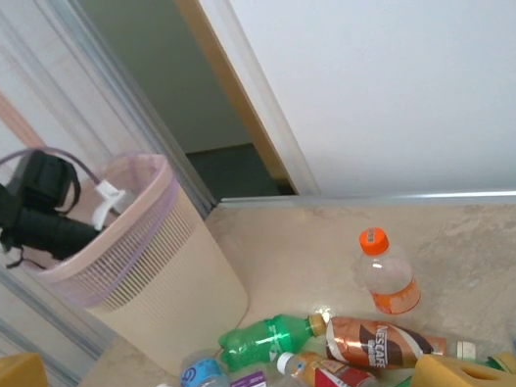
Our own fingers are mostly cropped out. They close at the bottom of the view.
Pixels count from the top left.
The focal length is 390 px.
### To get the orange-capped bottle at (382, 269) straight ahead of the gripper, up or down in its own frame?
down

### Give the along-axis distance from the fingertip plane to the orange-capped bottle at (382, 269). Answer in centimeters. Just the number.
31.7

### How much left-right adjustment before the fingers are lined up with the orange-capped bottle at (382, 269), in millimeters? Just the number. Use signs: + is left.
-180

